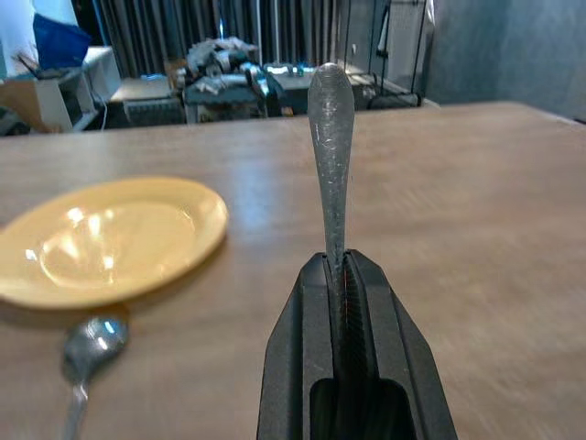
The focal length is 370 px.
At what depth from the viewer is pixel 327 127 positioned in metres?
0.120

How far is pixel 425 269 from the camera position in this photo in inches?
11.51

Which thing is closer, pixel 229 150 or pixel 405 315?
pixel 405 315

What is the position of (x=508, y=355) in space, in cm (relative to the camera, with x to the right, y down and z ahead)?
(12.9, 8.3, 22.1)

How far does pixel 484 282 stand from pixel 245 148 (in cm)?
35.8

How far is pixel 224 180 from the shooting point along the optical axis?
17.06 inches

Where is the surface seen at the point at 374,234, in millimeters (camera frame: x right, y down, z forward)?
(74, 16, 335)

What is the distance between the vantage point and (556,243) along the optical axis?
316 mm

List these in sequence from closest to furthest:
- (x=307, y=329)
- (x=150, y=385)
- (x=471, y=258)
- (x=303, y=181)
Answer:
(x=307, y=329) < (x=150, y=385) < (x=471, y=258) < (x=303, y=181)

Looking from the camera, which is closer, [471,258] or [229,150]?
[471,258]

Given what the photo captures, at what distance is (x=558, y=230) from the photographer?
332 mm

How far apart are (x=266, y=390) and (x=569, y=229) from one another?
0.369 meters

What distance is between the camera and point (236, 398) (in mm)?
202

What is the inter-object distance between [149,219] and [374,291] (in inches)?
12.15

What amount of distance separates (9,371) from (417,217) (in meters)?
0.334

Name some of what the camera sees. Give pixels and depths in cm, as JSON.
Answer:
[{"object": "silver utensil", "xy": [331, 137], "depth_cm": 11.8}, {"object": "spoon", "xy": [86, 344], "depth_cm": 22.9}]

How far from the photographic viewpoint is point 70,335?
0.778ft

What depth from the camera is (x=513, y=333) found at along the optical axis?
0.771 feet
